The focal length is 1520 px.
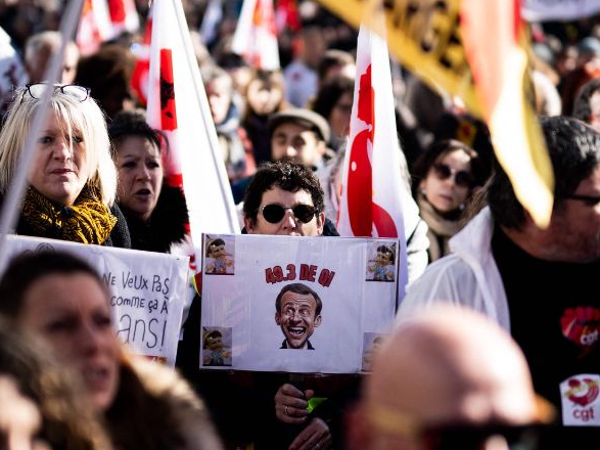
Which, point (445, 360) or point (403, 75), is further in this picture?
point (403, 75)

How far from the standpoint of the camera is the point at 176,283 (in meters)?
4.73

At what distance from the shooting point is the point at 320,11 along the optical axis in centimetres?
2568

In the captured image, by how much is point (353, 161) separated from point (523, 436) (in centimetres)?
352

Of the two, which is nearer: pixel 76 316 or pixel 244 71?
pixel 76 316

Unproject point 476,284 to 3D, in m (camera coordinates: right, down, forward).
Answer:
(0.46, 0.16, 3.99)

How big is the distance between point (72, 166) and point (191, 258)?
2.82ft

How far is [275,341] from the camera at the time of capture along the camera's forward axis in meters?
4.93

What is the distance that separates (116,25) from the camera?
50.8 feet

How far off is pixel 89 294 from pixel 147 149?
113 inches

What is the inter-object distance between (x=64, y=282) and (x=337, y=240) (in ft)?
7.04

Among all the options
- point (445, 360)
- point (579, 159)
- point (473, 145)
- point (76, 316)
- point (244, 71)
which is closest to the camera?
point (445, 360)

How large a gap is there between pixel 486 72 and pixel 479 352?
0.81 meters

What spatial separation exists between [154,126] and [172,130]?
8cm

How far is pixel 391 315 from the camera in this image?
5019mm

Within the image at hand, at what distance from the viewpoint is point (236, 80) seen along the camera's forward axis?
12047mm

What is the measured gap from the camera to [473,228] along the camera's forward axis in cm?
407

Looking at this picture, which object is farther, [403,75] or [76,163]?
[403,75]

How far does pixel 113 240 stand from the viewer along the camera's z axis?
508 cm

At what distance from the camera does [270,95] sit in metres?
10.7

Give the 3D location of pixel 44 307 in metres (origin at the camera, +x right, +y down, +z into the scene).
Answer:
(-0.49, 0.16, 2.91)

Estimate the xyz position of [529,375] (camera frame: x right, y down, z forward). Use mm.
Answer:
(590, 387, 3913)

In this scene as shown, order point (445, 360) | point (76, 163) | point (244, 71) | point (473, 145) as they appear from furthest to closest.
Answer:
point (244, 71)
point (473, 145)
point (76, 163)
point (445, 360)
